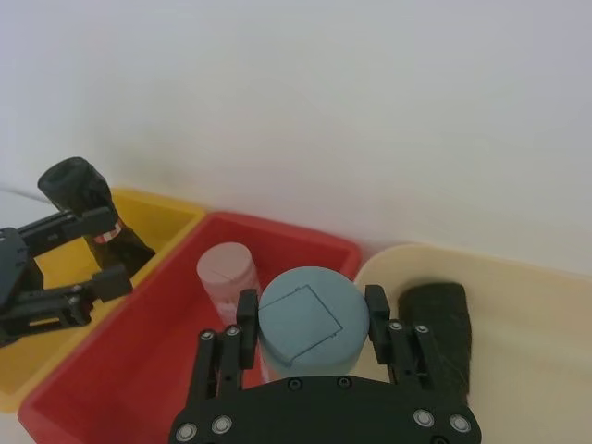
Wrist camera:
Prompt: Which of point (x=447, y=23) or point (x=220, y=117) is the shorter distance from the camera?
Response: point (x=447, y=23)

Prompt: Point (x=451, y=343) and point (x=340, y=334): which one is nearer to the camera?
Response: point (x=340, y=334)

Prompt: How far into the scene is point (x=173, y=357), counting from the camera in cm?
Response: 34.9 centimetres

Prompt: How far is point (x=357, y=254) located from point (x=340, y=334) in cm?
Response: 18.5 centimetres

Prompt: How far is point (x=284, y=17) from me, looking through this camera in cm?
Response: 25.1 centimetres

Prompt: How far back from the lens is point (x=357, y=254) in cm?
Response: 33.1 centimetres

